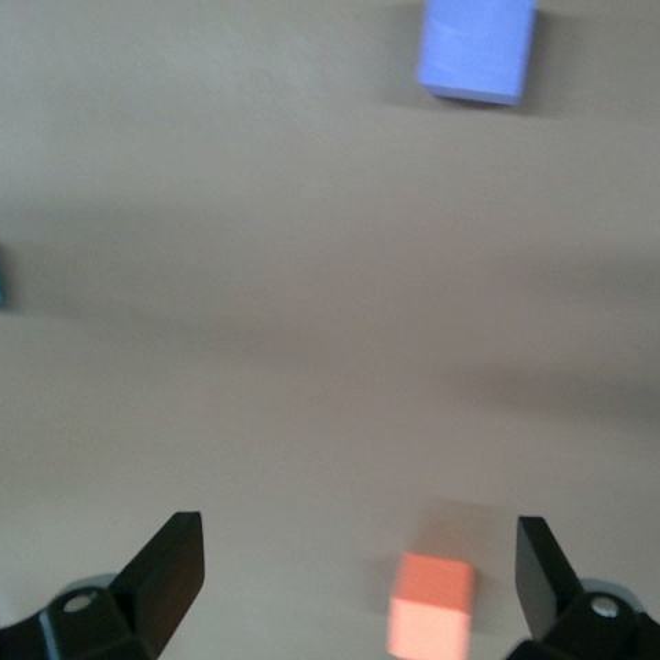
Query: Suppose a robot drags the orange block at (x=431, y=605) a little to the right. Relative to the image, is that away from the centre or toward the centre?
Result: away from the centre
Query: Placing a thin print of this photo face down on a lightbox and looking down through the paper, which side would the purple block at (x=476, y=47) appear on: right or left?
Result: left
